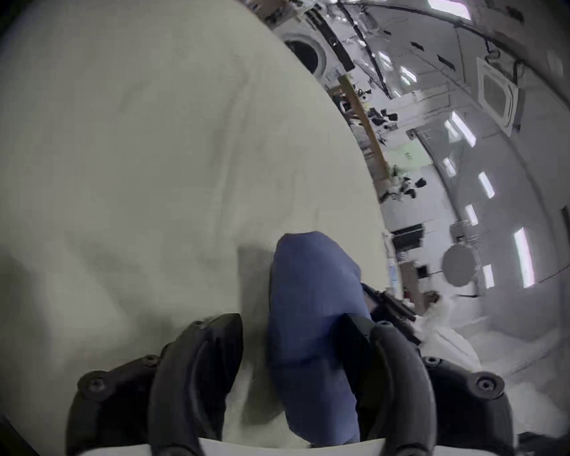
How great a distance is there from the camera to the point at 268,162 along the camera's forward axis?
18.2cm

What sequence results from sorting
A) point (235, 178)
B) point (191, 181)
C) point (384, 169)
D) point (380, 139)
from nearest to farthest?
point (191, 181)
point (235, 178)
point (384, 169)
point (380, 139)

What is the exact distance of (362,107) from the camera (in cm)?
135.2

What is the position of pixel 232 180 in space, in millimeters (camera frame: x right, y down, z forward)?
(-39, -36, 137)

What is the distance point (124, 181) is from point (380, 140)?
5.04 meters

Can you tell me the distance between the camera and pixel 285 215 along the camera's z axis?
18.1 cm

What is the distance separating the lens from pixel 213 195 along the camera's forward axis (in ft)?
0.39

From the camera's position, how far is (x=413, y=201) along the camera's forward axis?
13.739 feet

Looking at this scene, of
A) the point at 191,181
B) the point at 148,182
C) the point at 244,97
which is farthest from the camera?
the point at 244,97

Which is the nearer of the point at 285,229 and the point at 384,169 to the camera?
the point at 285,229

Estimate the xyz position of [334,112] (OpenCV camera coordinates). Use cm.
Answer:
(21.7, -51.0, 72.9)

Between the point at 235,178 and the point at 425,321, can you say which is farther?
the point at 425,321

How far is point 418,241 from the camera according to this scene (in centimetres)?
582.4

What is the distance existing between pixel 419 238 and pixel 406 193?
318.3 centimetres

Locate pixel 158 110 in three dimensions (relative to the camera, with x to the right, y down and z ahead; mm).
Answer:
(-83, -77, 92)

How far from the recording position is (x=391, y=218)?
451.8cm

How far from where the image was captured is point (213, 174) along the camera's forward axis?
4.82 inches

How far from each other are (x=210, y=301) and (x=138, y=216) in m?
0.06

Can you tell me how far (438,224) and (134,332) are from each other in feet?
31.01

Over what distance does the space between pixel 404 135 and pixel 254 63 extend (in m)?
7.81

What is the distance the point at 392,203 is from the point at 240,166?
5.21 metres

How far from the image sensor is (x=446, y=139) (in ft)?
20.90
